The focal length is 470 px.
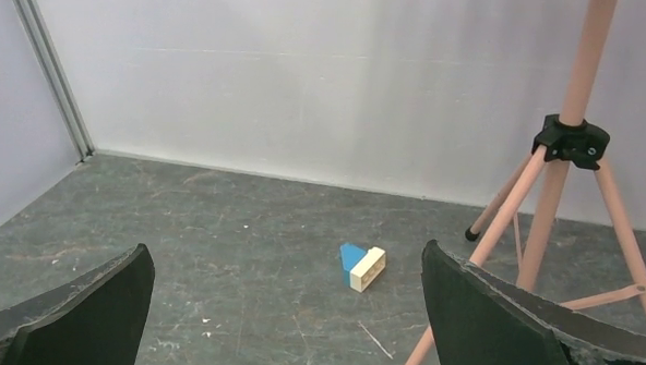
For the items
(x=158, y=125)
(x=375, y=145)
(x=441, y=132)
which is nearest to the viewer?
(x=441, y=132)

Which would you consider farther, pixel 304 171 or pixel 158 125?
pixel 158 125

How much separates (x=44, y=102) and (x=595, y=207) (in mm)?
1077

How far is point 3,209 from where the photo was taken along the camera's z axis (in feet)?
2.99

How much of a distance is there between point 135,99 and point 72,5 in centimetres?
20.8

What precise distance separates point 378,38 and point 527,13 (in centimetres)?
20.7

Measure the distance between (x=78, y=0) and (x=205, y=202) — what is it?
0.46 metres

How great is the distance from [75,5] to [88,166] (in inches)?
12.92

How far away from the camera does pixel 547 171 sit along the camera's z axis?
0.46 metres

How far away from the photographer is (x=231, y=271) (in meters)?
0.71

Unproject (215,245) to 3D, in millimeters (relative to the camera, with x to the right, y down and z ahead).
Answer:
(-178, 104, 762)

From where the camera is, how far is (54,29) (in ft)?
3.09

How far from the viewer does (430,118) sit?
0.78m

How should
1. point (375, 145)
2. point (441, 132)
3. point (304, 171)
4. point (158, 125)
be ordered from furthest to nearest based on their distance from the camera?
point (158, 125), point (304, 171), point (375, 145), point (441, 132)

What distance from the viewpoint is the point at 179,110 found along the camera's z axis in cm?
94.8

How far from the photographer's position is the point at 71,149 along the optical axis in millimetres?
1069

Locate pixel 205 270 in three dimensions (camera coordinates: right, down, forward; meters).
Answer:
(-0.182, 0.137, 0.715)

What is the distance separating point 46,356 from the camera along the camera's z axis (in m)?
0.08

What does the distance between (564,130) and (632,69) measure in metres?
0.32

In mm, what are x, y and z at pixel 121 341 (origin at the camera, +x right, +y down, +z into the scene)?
(-52, 41, 117)

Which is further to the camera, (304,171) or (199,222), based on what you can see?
(304,171)

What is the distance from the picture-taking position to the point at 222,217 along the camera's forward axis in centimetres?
82.4

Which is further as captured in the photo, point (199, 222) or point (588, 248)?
point (199, 222)
